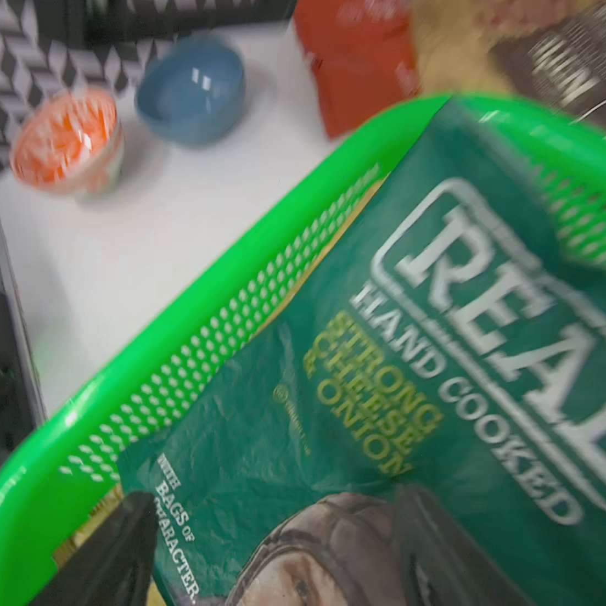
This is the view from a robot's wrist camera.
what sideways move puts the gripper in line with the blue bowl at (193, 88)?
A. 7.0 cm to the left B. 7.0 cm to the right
A. 7.0 cm to the left
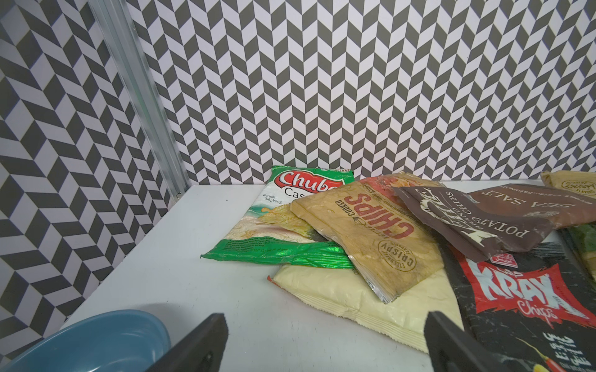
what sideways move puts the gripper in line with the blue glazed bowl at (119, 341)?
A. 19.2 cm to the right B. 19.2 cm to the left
B. 19.2 cm to the left
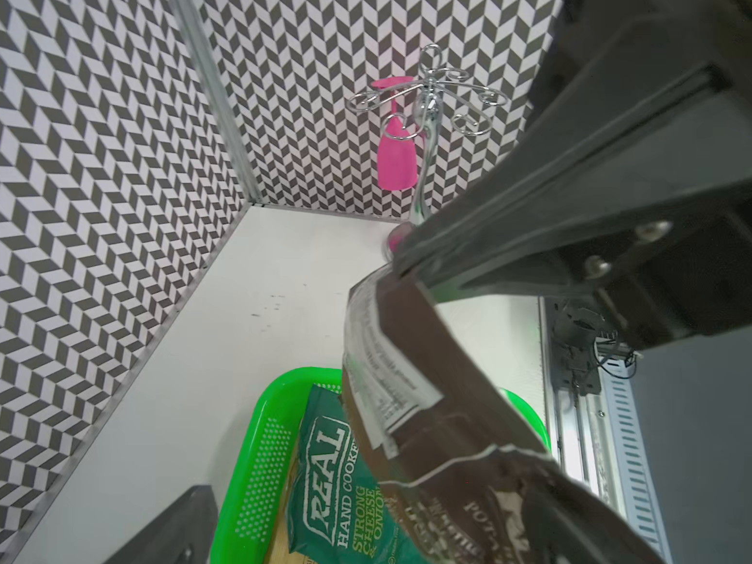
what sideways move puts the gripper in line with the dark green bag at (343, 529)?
0.8 cm to the left
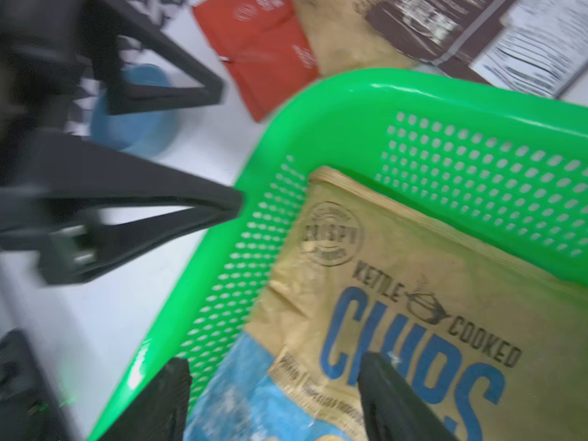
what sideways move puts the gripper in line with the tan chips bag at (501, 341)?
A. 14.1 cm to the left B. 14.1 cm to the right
B. 14.1 cm to the right
